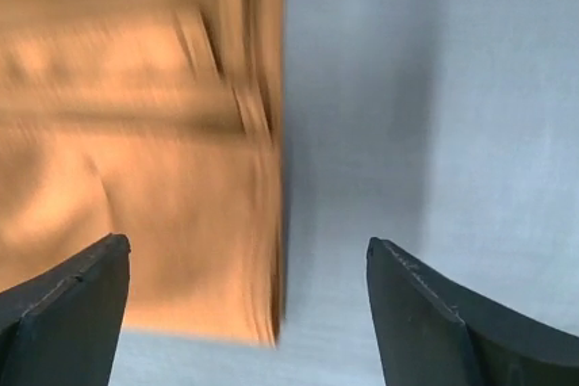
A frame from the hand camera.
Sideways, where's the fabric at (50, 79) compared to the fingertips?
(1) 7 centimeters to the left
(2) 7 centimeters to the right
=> 1
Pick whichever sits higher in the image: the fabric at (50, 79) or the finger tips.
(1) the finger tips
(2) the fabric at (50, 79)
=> 2
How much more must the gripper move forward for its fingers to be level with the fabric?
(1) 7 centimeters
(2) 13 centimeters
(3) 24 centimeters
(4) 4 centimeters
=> 1
